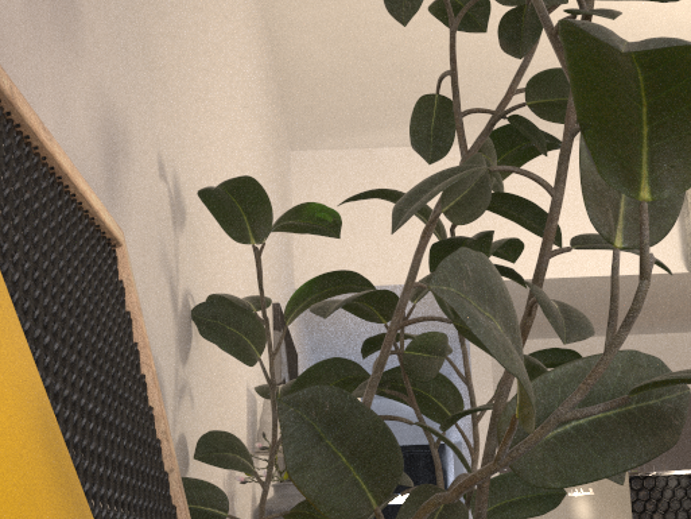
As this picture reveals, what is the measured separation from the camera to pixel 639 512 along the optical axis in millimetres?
8210

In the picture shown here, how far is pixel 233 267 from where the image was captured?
3.54 meters

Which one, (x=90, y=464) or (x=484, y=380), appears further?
(x=484, y=380)

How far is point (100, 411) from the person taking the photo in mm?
1126

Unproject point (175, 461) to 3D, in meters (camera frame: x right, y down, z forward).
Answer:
(-0.20, 0.24, 1.45)

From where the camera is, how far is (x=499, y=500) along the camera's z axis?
2.07 meters

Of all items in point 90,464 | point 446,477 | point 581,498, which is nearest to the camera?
point 90,464

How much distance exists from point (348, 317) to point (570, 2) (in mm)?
2930

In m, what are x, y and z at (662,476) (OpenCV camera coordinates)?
(2.23, 1.53, 8.27)

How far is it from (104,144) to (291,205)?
5.00 metres

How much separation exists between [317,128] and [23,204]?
221 inches

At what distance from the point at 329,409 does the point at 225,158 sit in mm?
2389

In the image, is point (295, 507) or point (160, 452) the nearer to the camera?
point (160, 452)

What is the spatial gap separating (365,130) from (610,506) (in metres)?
2.94

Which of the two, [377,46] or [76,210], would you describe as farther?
[377,46]

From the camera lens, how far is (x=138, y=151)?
2.07 m

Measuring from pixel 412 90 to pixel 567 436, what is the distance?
5.14 metres

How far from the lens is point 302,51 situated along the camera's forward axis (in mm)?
5656

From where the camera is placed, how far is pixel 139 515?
46.2 inches

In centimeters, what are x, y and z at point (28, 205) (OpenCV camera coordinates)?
(-28, -5, 106)

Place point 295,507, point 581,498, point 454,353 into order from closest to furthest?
point 295,507, point 581,498, point 454,353

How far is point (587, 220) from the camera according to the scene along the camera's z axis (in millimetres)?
6816

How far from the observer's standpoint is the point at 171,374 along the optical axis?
232 centimetres
